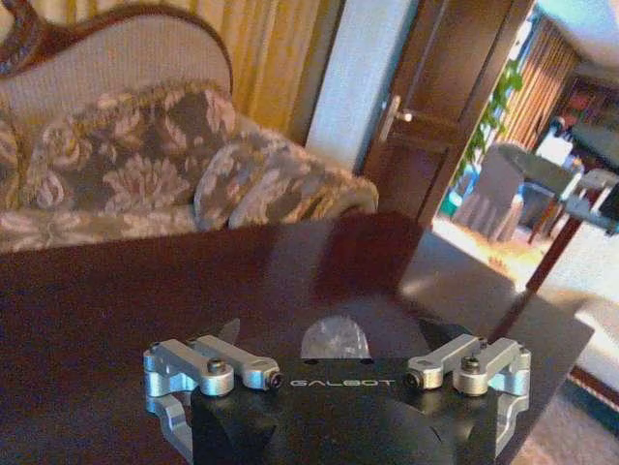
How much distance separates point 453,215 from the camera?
3801 mm

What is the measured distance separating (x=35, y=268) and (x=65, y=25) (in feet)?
4.238

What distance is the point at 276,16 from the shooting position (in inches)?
91.31

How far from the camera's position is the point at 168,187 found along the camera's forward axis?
4.617 ft

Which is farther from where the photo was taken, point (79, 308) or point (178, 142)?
point (178, 142)

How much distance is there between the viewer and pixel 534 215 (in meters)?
3.972

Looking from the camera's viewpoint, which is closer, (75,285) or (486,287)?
(75,285)

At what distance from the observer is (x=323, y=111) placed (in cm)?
234.1

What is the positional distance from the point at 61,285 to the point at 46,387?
12.5cm

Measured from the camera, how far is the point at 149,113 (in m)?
1.312

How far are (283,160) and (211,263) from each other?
857 millimetres

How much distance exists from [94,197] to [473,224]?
325.1 centimetres

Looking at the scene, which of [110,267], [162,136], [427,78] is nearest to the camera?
[110,267]

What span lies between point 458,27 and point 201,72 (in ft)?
4.437

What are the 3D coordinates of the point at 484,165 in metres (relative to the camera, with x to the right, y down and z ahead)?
(1.548, -0.648, 3.399)

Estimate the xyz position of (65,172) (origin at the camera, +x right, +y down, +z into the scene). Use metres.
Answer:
(-0.768, -0.201, 1.179)

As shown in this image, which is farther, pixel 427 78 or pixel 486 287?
pixel 427 78

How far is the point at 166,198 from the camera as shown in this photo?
1415mm

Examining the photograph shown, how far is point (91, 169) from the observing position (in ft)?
3.991

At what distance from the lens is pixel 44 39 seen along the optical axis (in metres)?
1.250

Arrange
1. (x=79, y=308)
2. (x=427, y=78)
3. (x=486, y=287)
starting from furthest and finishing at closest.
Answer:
1. (x=427, y=78)
2. (x=486, y=287)
3. (x=79, y=308)

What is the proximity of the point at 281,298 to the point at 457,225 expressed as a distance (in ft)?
11.655

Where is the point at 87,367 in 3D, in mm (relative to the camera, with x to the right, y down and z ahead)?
(-184, 107, 311)
